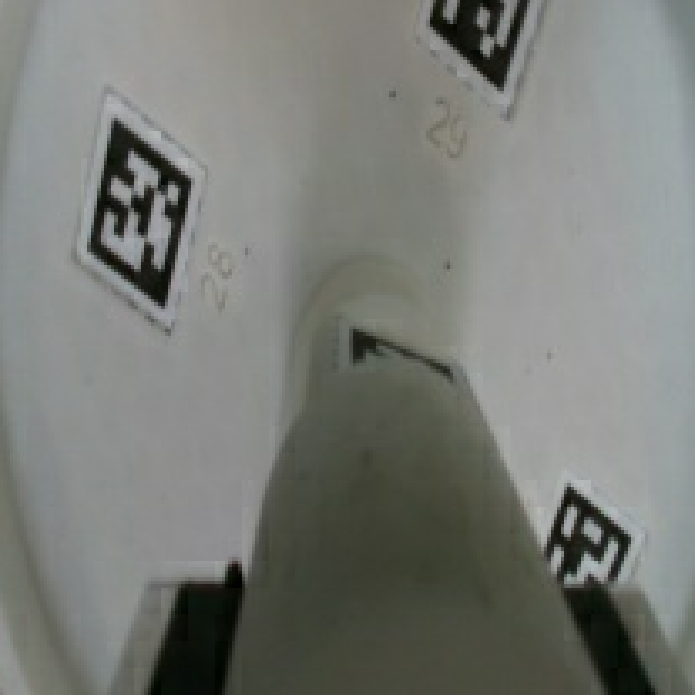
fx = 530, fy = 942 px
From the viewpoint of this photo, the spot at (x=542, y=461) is 137 millimeters away.
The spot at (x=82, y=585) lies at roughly 141 millimeters from the camera.
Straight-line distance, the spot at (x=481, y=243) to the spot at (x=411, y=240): 17 millimeters.
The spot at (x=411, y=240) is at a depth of 130 millimeters.
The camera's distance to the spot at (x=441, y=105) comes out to 125 millimeters.
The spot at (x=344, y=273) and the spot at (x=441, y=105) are 32 millimeters apart.
